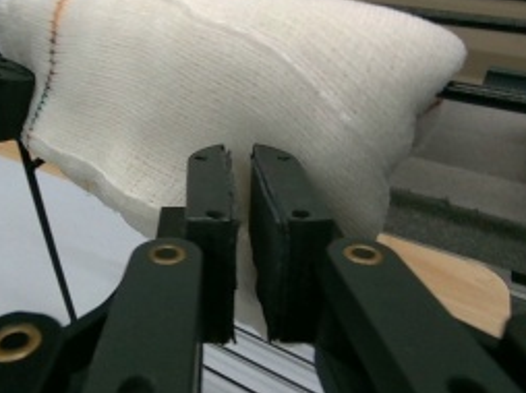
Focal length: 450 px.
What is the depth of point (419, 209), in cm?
132.4
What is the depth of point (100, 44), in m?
0.136
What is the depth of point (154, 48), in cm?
12.7
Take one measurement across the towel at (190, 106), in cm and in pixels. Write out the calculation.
Real size: about 12.0 cm
Endpoints: (33, 101), (430, 114)
Size in the image = sqrt((430 - 33)^2 + (114 - 101)^2) = 397 px
